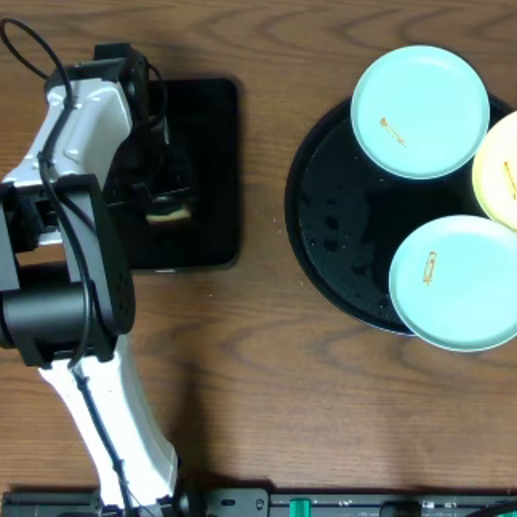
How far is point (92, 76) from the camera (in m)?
0.688
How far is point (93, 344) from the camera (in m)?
0.547
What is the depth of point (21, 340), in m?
0.537
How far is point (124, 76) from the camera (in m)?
0.703
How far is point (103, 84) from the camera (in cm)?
67.2
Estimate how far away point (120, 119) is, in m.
0.678
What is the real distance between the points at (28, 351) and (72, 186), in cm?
13.0
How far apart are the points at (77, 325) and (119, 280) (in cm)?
4.6
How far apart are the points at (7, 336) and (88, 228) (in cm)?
10.4
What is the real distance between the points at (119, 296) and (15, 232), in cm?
9.3
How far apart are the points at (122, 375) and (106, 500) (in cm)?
13.5
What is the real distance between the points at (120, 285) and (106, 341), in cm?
4.4
